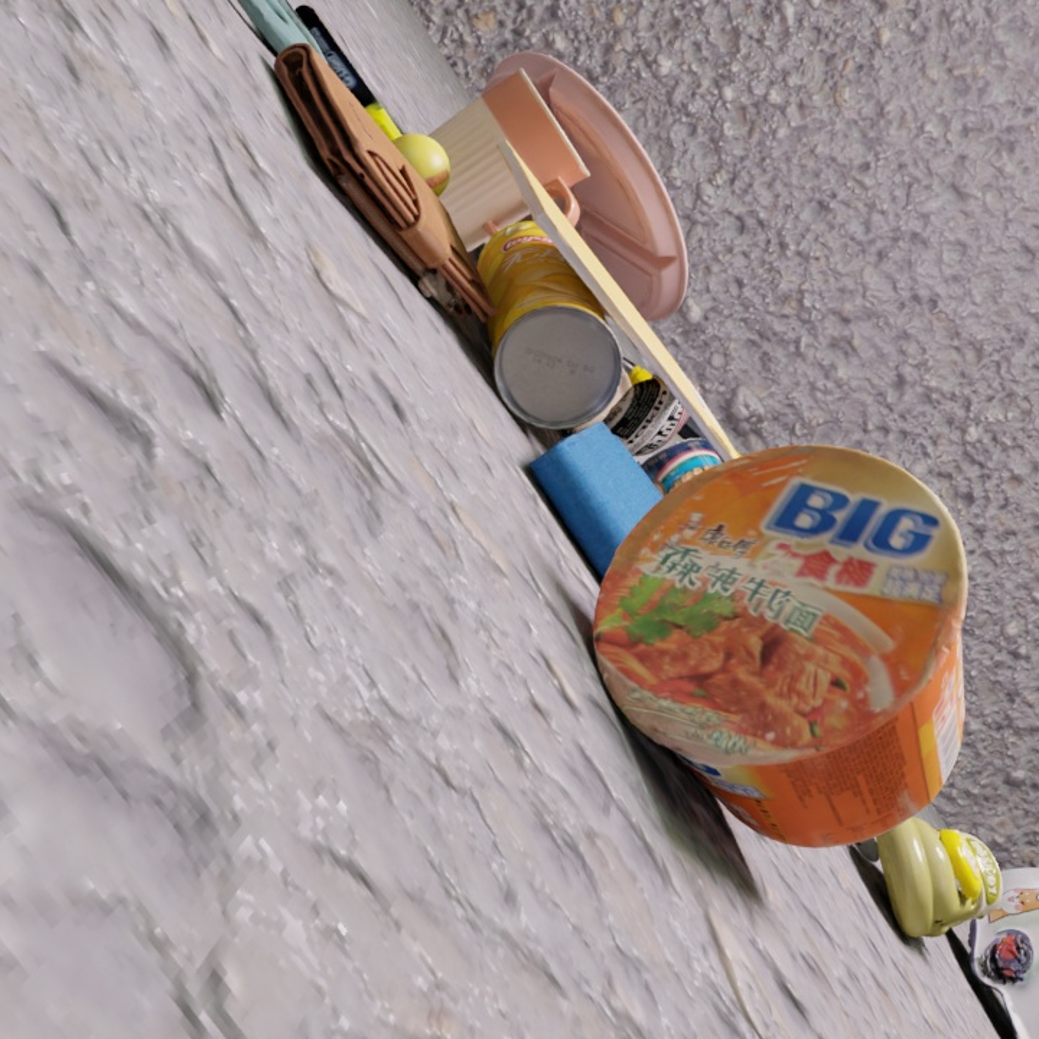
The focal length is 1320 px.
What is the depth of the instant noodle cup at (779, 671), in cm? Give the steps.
Edges: (799, 445), (799, 846)
Real span across the view ≈ 16.9 cm
Apparent span = 846 - 445 = 401 px
Depth = focal length * real span / apparent span = 1320 * 16.9 / 401 = 55.6 cm
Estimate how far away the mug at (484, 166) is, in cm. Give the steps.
Edges: (440, 201), (559, 123)
Real span across the view ≈ 9.7 cm
Apparent span = sqrt((559 - 440)^2 + (201 - 123)^2) = 142 px
Depth = focal length * real span / apparent span = 1320 * 9.7 / 142 = 90.2 cm
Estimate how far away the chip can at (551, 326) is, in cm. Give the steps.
Edges: (504, 226), (579, 429)
Real span across the view ≈ 12.9 cm
Apparent span = sqrt((579 - 504)^2 + (429 - 226)^2) = 216 px
Depth = focal length * real span / apparent span = 1320 * 12.9 / 216 = 78.8 cm
